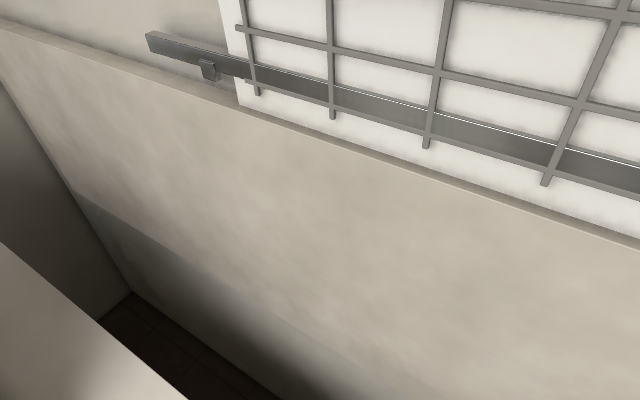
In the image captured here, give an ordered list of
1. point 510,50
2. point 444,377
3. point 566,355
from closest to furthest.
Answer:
point 510,50, point 566,355, point 444,377

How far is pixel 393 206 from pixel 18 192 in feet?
5.084

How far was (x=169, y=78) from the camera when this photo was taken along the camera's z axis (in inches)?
27.44

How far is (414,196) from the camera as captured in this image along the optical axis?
49.9 centimetres

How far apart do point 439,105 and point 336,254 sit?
0.336 metres

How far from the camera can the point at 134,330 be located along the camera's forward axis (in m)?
1.953

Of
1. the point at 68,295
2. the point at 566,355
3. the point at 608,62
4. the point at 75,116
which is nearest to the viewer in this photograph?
the point at 608,62

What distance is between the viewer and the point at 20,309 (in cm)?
99.7

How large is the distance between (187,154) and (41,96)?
57.3 centimetres

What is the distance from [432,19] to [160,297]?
1807mm

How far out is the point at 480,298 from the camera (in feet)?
1.773

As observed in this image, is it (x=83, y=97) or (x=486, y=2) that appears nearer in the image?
(x=486, y=2)

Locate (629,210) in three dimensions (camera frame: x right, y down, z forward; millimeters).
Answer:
(293, 10, 377)

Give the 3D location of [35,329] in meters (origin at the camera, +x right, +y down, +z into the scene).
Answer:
(-0.683, 0.311, 0.954)

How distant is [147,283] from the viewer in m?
1.829

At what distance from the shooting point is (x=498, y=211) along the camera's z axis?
44.1cm

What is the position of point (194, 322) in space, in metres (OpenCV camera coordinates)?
(-0.555, 0.541, 1.756)

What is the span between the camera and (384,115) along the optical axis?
464 mm

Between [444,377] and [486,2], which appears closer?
[486,2]

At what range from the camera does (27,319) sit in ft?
3.198

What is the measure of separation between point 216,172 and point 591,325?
619 mm

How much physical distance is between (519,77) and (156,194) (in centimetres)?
86.3
